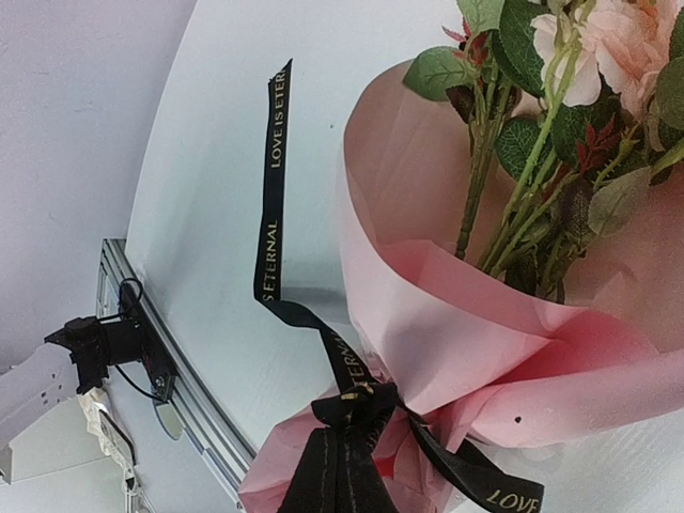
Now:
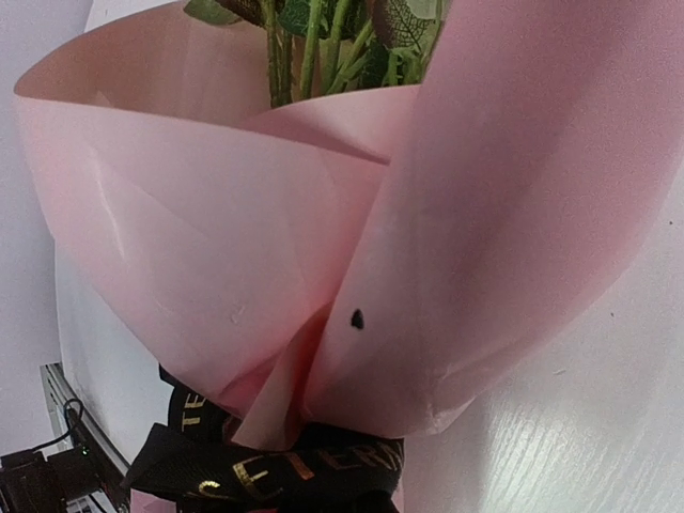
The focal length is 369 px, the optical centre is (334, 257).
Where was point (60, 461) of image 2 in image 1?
[114, 329]
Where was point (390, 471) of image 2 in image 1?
on the gripper
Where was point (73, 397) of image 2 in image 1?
[132, 276]
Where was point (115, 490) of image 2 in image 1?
[158, 363]
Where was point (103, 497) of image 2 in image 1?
[138, 368]
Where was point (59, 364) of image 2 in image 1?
[121, 241]
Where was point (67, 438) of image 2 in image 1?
[115, 308]
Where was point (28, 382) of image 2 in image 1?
[88, 250]
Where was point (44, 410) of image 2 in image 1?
[95, 277]
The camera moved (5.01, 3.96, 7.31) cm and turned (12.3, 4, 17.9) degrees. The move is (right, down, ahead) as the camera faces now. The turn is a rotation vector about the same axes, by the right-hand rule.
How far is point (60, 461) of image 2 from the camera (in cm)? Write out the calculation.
Match in image 1: (114, 329)
Lens distortion: too large to triangulate
Depth by eye: about 30.6 cm
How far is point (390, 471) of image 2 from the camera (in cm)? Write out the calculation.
Match in image 1: it moves with the camera, so can't triangulate
Depth by eye: about 7.0 cm
